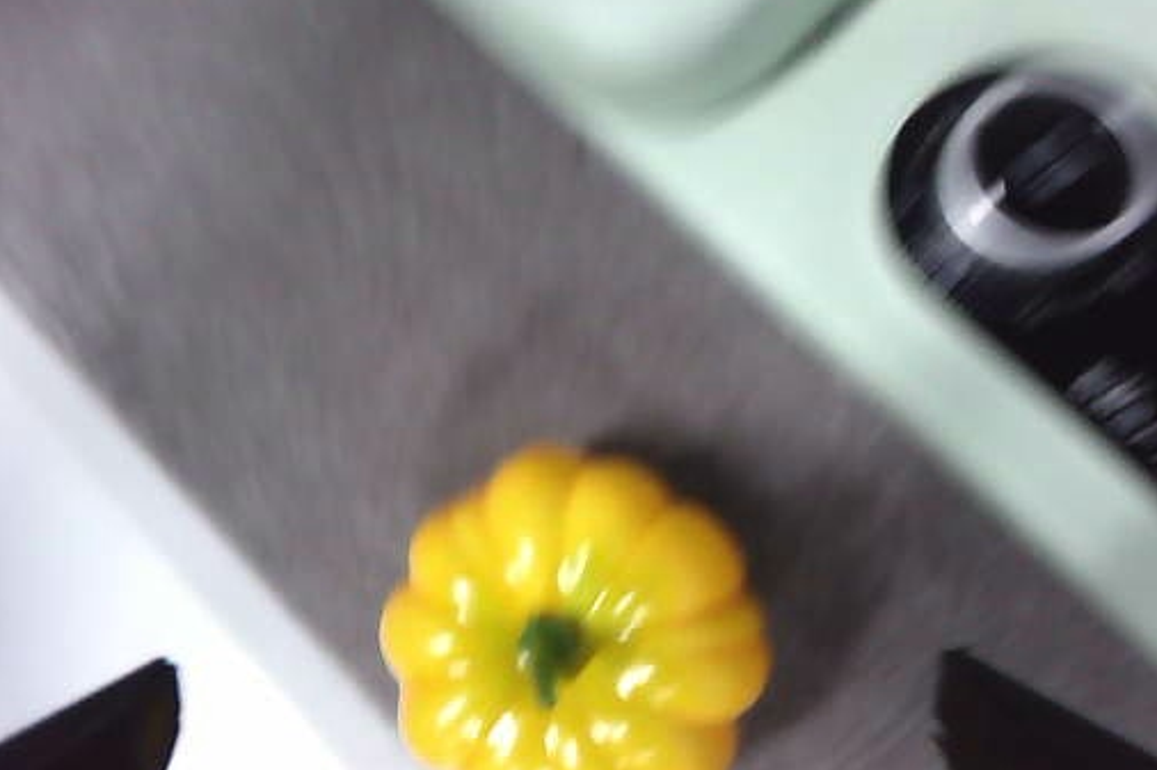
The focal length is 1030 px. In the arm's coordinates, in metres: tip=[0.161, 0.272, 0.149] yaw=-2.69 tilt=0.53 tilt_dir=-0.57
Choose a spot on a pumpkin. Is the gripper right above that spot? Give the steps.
Pumpkin: at (572, 638)
Spot straight below the gripper: (687, 620)
Error right in the picture ≈ -0.023 m
Error up in the picture ≈ -0.003 m
Picture right, in the arm's axes = (cos(yaw), sin(yaw)) = (cos(-2.69), sin(-2.69)) = (-0.900, -0.436)
Picture up, in the arm's axes = (-sin(yaw), cos(yaw)) = (0.436, -0.900)
Move = error right × picture right + error up × picture up = -0.023 × (-0.900, -0.436) + (-0.003) × (0.436, -0.900) = (0.019, 0.013) m
New position = tip + move = (0.161, 0.272) + (0.019, 0.013) = (0.180, 0.285) m
Distance to move = √(0.019² + 0.013²) = 0.023 m
Lined up (within 0.02 m)? 0.023 ≥ 0.02, so no
